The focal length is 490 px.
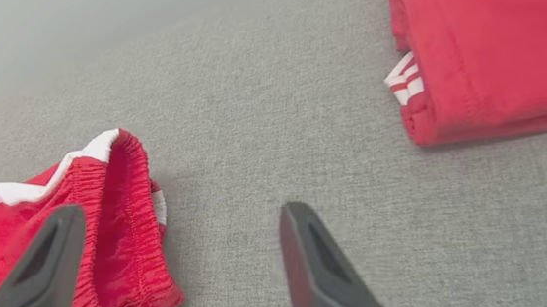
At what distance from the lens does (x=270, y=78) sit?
31.5 cm

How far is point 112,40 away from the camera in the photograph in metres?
0.78

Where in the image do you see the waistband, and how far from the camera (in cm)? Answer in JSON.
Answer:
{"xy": [126, 244], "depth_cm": 22.7}

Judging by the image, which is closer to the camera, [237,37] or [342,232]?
[342,232]

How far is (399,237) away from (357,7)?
172mm

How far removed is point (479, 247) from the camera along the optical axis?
0.20 metres

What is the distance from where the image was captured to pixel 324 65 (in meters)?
0.30

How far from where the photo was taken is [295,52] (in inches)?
12.72

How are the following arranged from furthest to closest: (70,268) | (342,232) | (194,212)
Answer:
(194,212)
(342,232)
(70,268)

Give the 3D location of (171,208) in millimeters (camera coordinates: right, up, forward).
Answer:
(-60, -32, 277)

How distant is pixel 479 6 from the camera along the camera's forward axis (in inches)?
9.46

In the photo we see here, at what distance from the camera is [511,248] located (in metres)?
0.20

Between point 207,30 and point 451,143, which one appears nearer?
point 451,143

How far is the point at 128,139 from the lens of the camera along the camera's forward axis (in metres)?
0.25

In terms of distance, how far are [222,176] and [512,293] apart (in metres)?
0.15

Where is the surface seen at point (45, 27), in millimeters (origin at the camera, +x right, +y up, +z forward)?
(-380, 215, 763)

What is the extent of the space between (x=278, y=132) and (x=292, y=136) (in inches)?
0.40

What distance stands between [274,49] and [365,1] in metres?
0.06
